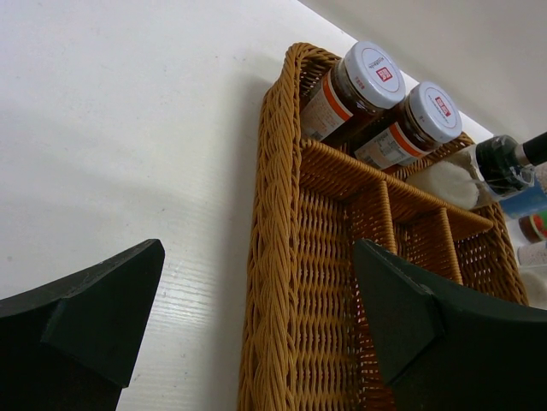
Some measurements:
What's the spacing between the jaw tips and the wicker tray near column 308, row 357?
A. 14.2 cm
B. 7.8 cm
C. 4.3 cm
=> A
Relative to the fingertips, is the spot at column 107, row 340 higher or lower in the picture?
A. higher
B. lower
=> B
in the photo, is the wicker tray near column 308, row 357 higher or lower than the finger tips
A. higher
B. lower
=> B
